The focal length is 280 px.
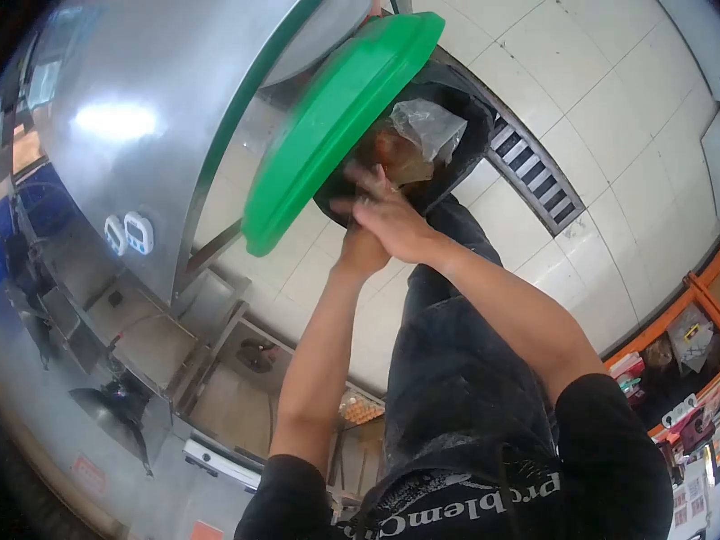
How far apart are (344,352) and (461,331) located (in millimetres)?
260

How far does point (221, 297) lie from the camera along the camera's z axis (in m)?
1.468

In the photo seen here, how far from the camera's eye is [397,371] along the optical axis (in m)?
0.588

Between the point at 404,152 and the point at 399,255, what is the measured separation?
1.186ft

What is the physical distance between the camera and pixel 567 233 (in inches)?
39.81

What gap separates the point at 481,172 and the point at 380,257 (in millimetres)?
727

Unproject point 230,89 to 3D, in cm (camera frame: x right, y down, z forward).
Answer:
(-14.0, -19.0, 22.2)

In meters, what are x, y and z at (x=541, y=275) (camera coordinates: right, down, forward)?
(0.875, 0.020, 1.134)

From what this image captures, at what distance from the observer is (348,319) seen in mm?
422

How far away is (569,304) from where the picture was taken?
113.2cm

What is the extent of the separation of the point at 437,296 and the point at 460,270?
1.166 feet

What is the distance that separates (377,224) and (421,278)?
46.9 centimetres

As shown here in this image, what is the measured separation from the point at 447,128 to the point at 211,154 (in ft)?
1.573

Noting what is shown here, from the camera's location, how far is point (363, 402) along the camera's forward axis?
1.702 meters

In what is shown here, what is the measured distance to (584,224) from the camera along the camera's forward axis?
3.120 ft

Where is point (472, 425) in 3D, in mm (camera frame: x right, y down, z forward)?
(186, 265, 387)

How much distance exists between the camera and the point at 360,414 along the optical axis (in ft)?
5.629

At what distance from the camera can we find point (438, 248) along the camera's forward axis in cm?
37.6
